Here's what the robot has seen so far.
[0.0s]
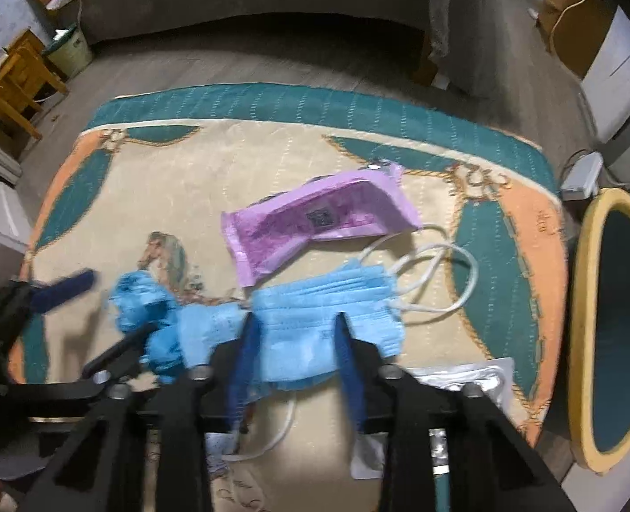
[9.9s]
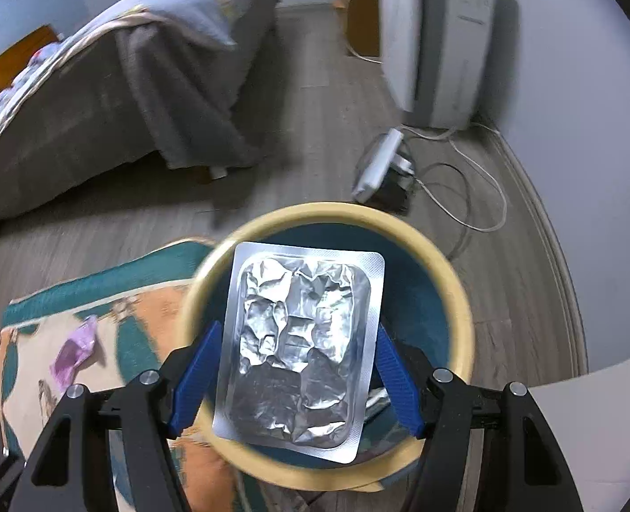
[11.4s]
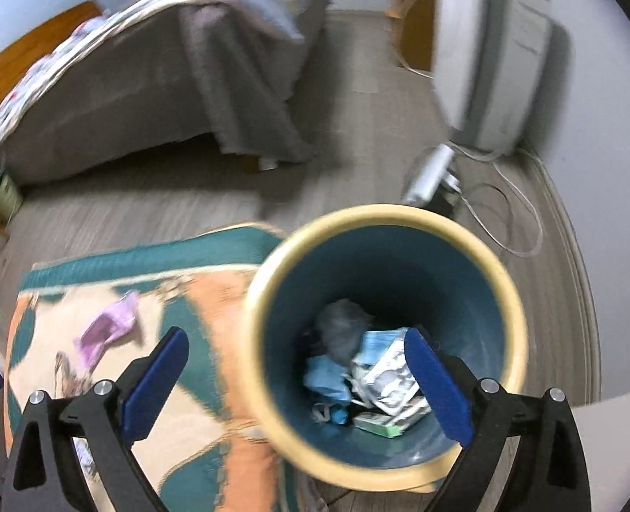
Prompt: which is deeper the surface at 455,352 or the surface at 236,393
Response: The surface at 455,352 is the more distant one.

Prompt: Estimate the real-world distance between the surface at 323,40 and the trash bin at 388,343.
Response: Best guess: 1821 mm.

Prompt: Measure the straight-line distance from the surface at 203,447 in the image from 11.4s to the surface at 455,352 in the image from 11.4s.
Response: It's about 299 mm.

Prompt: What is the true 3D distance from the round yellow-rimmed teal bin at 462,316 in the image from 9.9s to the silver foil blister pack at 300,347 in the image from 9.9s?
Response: About 165 mm apart.

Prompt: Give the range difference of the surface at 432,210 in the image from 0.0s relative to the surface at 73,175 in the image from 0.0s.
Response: Close to -41 mm.

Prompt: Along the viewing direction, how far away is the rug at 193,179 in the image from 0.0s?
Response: 185 mm, roughly.

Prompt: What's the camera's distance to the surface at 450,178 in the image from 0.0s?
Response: That's 163 mm.

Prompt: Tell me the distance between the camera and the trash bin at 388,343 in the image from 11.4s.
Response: About 335 mm.

